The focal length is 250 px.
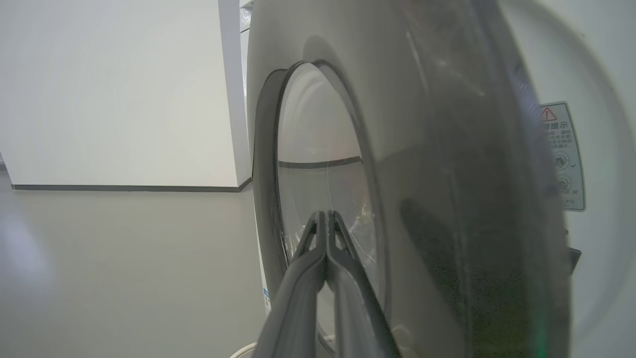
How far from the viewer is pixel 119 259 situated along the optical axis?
2.673 ft

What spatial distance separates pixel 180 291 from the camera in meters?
0.693

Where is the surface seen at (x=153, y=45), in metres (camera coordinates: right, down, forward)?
(-0.835, -0.674, 1.172)

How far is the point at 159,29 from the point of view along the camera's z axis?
1149mm

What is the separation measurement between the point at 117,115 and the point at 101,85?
6.46 inches

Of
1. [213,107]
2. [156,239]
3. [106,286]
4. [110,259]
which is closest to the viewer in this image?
[106,286]

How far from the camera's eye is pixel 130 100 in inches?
49.24

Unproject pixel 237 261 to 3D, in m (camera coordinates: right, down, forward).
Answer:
(-0.283, 0.277, 0.829)

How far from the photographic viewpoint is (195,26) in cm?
115.8

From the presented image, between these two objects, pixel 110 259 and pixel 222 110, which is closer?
pixel 110 259

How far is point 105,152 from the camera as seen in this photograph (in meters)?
1.332

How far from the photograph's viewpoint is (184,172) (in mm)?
1397

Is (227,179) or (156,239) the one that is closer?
(156,239)

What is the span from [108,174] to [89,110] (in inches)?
14.40

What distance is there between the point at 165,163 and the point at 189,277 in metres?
0.882

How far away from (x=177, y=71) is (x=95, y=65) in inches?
16.74

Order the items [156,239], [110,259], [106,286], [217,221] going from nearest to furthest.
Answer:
[106,286] → [110,259] → [156,239] → [217,221]

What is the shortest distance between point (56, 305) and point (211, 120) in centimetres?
97.5

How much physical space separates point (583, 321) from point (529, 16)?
0.647 ft

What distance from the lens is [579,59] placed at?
0.127 metres

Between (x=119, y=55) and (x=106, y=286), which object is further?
(x=119, y=55)

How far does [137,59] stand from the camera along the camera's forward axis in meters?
1.186

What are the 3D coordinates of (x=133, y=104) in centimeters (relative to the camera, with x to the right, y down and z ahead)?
(-99.4, -40.9, 125.9)
